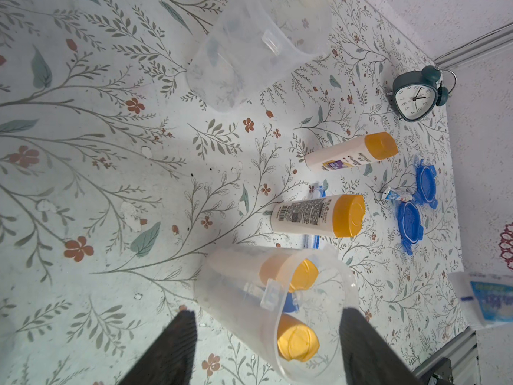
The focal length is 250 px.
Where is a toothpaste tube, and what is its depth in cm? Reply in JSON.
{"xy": [390, 195], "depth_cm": 47.5}
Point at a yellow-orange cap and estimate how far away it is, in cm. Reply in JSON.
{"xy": [350, 209], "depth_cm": 22.9}
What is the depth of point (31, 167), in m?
0.186
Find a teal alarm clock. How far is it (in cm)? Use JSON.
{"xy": [419, 93], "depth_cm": 49.9}
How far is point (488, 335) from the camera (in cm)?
67.5
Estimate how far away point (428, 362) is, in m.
0.503
